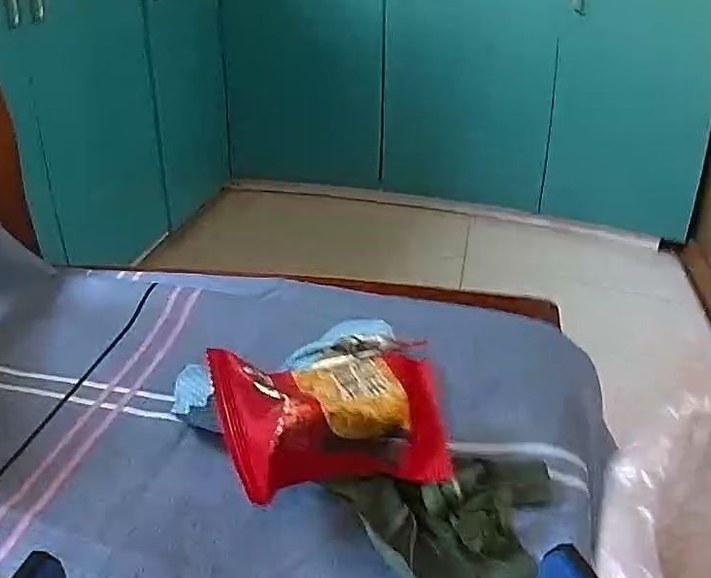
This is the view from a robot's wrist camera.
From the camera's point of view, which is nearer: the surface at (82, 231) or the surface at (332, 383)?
surface at (332, 383)
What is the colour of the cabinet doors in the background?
The cabinet doors are teal.
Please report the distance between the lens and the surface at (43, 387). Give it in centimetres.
29.9
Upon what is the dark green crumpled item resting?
The dark green crumpled item is resting on a bed-like surface covered with striped fabric.
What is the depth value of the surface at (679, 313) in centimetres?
123.4
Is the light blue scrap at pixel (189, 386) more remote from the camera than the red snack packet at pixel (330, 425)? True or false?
True.
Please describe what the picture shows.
The picture shows a shiny packet and several crumpled scraps on a striped fabric-covered surface in a room with a tiled floor and a row of cabinets, with a translucent plastic bag at the right.
